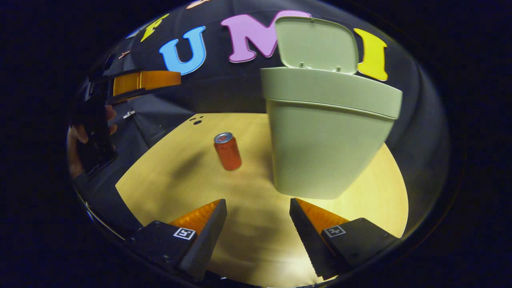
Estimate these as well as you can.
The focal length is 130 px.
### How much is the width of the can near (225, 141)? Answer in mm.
It measures about 57 millimetres.

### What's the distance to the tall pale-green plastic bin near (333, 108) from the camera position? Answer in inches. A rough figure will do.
Estimated at 5 inches.

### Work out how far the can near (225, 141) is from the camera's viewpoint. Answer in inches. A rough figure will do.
It's roughly 12 inches from the lens.

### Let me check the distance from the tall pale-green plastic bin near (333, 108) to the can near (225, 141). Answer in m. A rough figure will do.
Around 0.26 metres.

